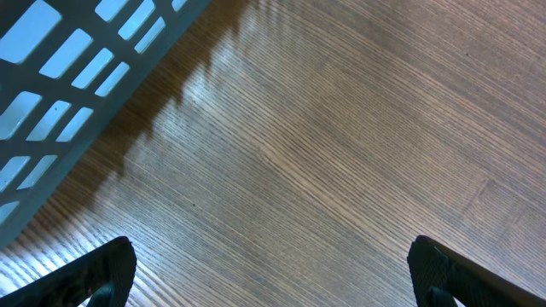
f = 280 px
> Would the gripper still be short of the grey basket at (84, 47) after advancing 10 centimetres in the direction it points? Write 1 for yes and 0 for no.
0
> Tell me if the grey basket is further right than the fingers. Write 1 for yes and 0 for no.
0
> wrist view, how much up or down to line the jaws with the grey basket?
6.0 centimetres up
